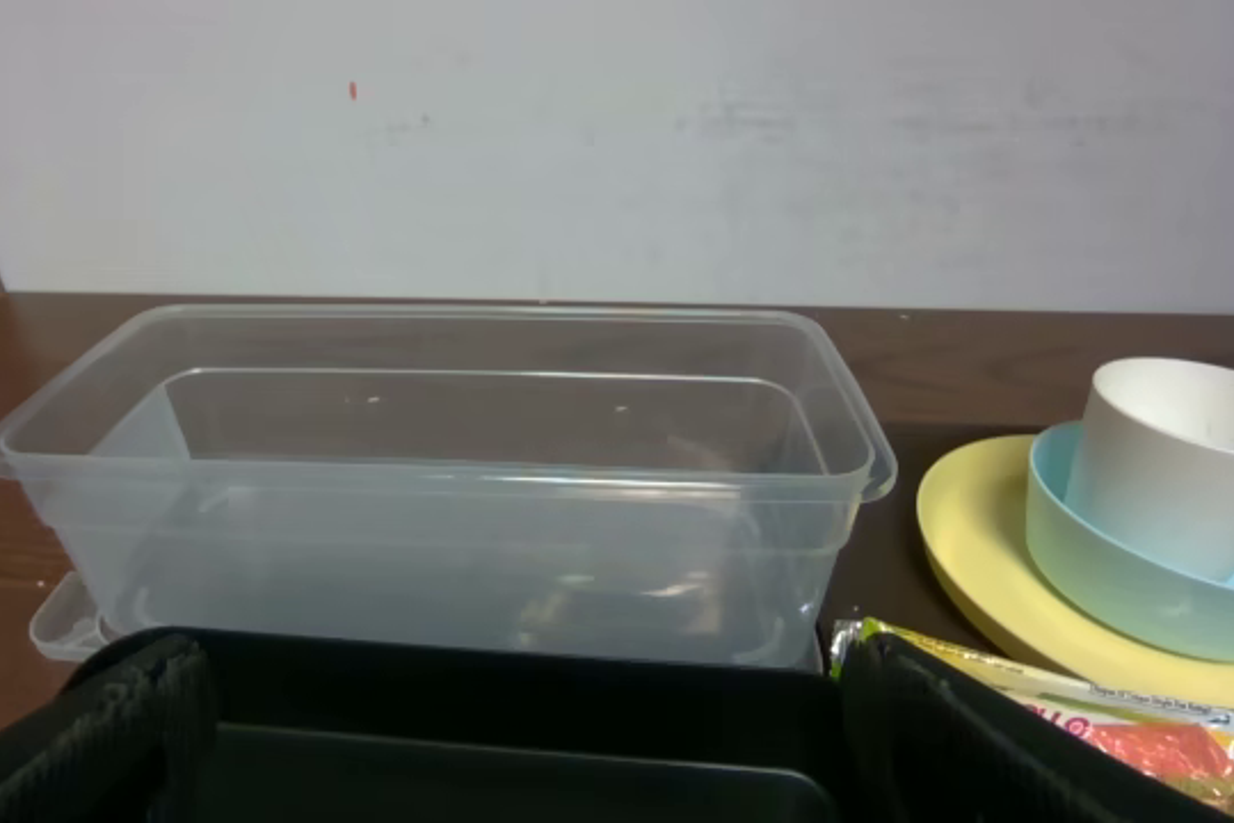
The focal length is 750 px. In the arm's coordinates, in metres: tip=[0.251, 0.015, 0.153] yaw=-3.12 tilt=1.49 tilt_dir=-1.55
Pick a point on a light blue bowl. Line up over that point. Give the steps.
Light blue bowl: at (1184, 613)
Going straight down, the gripper lands: below the picture
Gap right in the picture ≈ 0.243 m
Gap up in the picture ≈ 0.131 m
Picture right, in the arm's axes = (cos(yaw), sin(yaw)) = (cos(-3.12), sin(-3.12)) = (-1.000, -0.022)
Picture up, in the arm's axes = (-sin(yaw), cos(yaw)) = (0.022, -1.000)
Move = gap right × picture right + gap up × picture up = 0.243 × (-1.000, -0.022) + 0.131 × (0.022, -1.000) = (-0.240, -0.136) m
Target = tip + move = (0.251, 0.015) + (-0.240, -0.136) = (0.011, -0.121) m
Length of the move = √((-0.240)² + (-0.136)²) = 0.276 m
Already lined up (within 0.02 m)? 0.276 ≥ 0.02, so no
